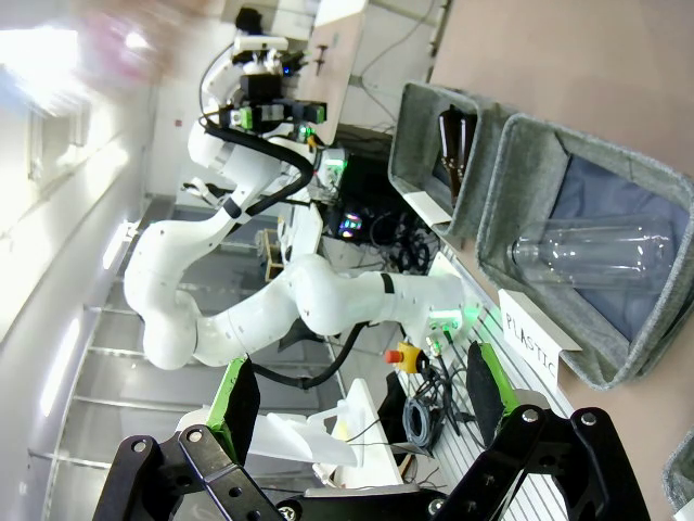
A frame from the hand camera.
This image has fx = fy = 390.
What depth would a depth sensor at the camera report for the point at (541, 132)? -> 45.9 cm.
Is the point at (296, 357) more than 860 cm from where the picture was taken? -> No.
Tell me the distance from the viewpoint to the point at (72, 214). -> 281.9 cm.
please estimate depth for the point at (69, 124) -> 253.7 cm.
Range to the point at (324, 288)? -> 78.2 cm.
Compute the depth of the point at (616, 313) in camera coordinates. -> 38.9 cm.
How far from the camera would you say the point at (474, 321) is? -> 85.2 cm.
